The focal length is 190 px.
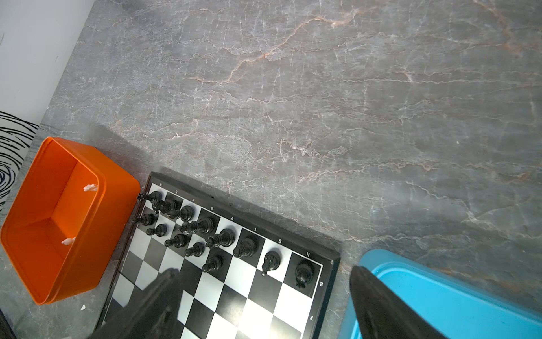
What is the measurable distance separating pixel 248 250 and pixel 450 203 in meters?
0.203

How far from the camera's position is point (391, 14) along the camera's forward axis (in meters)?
0.228

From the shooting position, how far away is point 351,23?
0.795 ft

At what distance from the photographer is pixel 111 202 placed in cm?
27.3

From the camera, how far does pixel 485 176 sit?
0.574 ft

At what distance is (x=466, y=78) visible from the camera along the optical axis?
0.193 meters

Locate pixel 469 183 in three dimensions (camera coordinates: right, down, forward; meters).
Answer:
(0.192, 0.013, 0.178)

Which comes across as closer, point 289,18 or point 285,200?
point 285,200

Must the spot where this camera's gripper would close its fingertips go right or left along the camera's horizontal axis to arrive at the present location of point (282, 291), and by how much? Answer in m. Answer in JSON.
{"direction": "right", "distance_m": 0.020}

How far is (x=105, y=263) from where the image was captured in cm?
30.1

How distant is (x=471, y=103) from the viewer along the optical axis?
188mm

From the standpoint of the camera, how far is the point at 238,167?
0.260 m

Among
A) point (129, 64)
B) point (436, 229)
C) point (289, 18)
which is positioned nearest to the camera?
point (436, 229)

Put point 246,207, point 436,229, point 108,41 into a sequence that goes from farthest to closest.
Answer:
point 108,41 → point 246,207 → point 436,229

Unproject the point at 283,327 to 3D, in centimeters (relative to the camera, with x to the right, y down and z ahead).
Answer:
(1.9, 15.2, 19.3)

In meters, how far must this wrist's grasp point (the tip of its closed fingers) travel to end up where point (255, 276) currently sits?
0.132

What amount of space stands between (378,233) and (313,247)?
0.067 m

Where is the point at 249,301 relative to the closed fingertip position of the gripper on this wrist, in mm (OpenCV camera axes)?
(-16, 86, 114)

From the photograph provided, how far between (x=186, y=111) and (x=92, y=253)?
0.784ft

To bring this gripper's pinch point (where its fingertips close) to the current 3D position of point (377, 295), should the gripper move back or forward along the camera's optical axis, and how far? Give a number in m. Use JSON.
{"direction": "back", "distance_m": 0.022}

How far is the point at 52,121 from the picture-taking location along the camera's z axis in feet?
1.432

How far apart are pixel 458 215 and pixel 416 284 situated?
0.235 feet

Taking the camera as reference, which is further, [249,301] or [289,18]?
[289,18]

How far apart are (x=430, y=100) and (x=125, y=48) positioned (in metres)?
0.526

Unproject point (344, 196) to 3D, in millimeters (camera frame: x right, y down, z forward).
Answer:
(89, 29, 211)

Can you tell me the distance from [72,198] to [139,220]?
0.700ft

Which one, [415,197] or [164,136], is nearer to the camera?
[415,197]
